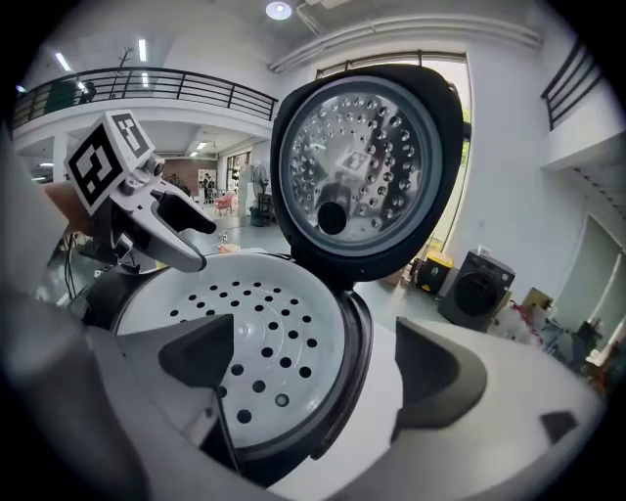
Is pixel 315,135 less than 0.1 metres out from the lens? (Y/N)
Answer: N
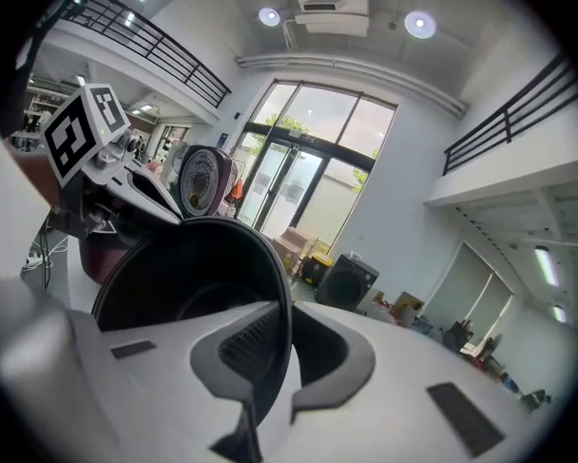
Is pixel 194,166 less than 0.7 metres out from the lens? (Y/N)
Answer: Y
